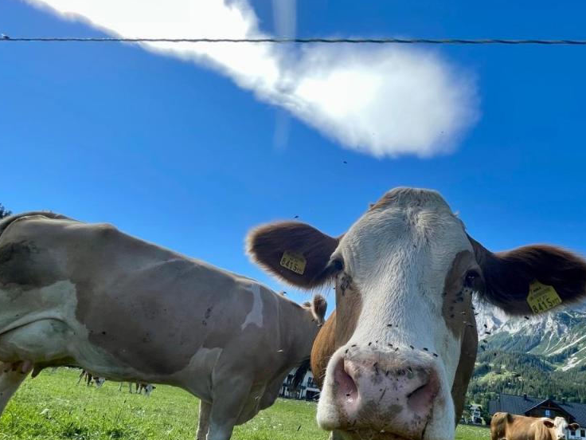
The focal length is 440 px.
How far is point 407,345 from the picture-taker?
224cm

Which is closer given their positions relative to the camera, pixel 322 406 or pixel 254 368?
pixel 322 406

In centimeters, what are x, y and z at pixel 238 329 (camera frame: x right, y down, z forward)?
(-64, 135, 541)

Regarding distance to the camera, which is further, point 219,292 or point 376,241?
point 219,292

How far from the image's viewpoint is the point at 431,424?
2.02 m

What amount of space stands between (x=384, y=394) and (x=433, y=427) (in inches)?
11.9

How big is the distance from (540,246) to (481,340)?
1146mm

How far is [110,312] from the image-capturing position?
16.4 ft

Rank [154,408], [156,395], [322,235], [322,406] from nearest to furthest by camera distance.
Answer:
[322,406] < [322,235] < [154,408] < [156,395]

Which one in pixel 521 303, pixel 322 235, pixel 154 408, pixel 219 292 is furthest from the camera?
pixel 154 408

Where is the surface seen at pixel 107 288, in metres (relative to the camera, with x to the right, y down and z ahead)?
(-1.97, 0.78, 5.08)

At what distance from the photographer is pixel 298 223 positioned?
4707 mm

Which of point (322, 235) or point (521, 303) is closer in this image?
point (521, 303)

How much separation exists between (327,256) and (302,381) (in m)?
3.89

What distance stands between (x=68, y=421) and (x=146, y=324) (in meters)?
4.30

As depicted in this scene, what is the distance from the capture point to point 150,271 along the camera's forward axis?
5.36 m

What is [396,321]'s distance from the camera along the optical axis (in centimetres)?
248

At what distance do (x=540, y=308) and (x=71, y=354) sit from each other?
16.0ft

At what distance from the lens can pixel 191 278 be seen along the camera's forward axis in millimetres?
5576

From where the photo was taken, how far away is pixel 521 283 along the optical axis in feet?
13.1

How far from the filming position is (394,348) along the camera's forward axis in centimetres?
218

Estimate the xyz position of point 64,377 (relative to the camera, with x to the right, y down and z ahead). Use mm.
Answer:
(-13545, 9624, 27996)

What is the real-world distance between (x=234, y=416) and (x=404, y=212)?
3.17 metres
